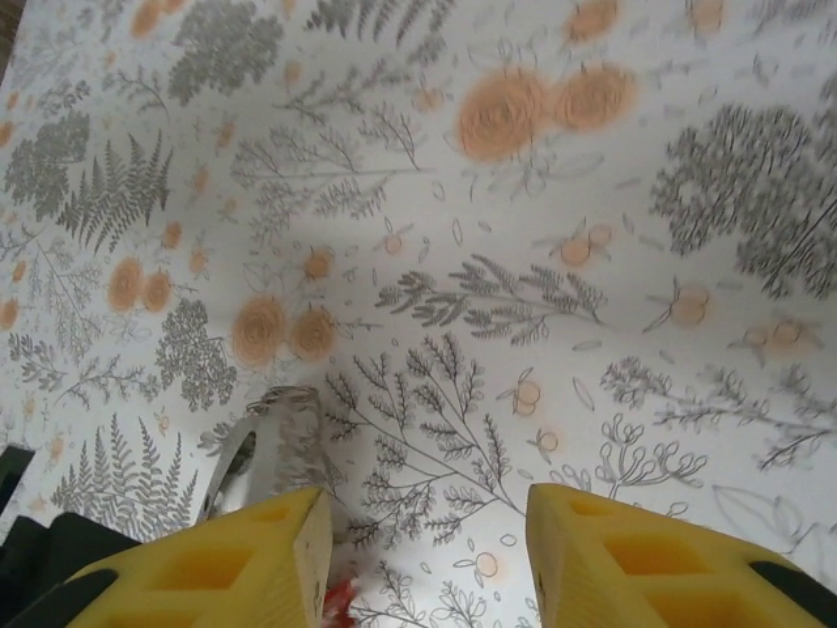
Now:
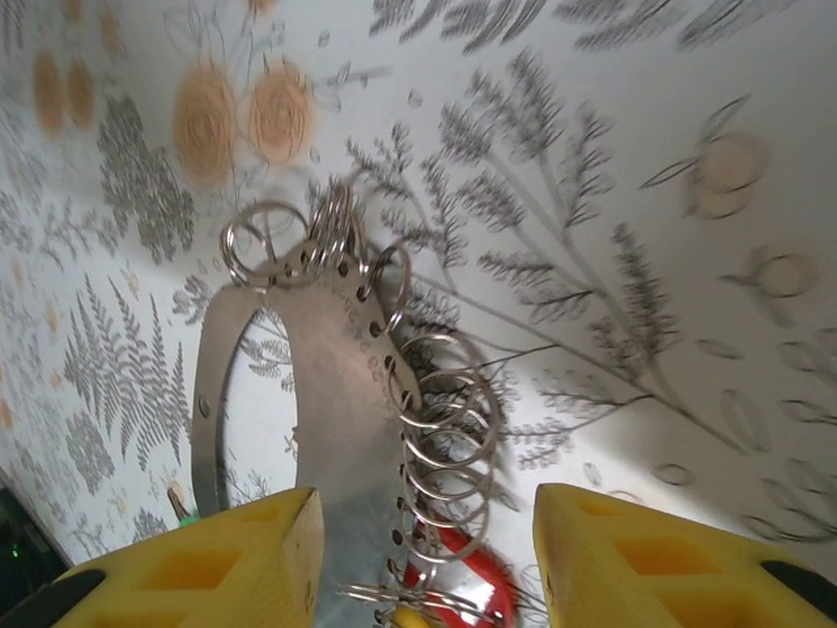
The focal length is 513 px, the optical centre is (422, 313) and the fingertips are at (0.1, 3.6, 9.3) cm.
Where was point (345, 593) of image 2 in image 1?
out of view
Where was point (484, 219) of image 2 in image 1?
[425, 405]
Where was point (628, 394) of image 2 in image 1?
[488, 498]
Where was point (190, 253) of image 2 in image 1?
[225, 406]
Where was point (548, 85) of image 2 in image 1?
[458, 349]
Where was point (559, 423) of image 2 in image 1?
[455, 515]
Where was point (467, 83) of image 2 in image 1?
[422, 340]
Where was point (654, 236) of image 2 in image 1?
[500, 420]
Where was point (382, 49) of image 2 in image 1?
[380, 315]
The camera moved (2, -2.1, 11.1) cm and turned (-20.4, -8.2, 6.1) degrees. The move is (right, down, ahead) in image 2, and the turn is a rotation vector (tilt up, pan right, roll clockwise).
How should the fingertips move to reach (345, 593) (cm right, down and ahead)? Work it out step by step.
Match in image 1: out of view, so can't triangulate
Estimated depth ≈ 15.0 cm
Right of the camera = (x - centre x) × depth / focal length = (345 - 422) × 15.0 / 513 = -2.3 cm
Down from the camera = (y - centre y) × depth / focal length = (593 - 313) × 15.0 / 513 = 8.2 cm
Offset = (right, down, depth) - fingertips = (-2.3, 8.2, 15.0) - (0.1, 3.6, 9.3) = (-2.4, 4.6, 5.7) cm
Between the fingers? no
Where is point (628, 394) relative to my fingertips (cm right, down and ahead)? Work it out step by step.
Match in image 1: (488, 498)
Lens distortion: small
Without the rotation = (488, 498) rotated by (20.4, 8.2, -6.1) degrees = (568, 299)
Disparity in y = 299 - 394 = -95 px
Pixels from centre = 299 - 313 = -14 px
Depth = (focal length × move down - pixels from centre × move ahead) / disparity = (513 × (-2.1) - (-14) × 11.1) / (-95) = (-1077.3 - (-155.4)) / (-95) = -921.9 / (-95) = 9.7 cm
Right of the camera = (x - centre x) × depth / focal length = (628 - 422) × 9.7 / 513 = 3.9 cm
Down from the camera = (y - centre y) × depth / focal length = (394 - 313) × 9.7 / 513 = 1.5 cm
Offset = (right, down, depth) - fingertips = (3.9, 1.5, 9.7) - (0.1, 3.6, 9.3) = (3.8, -2.1, 0.4) cm
Between the fingers? maybe
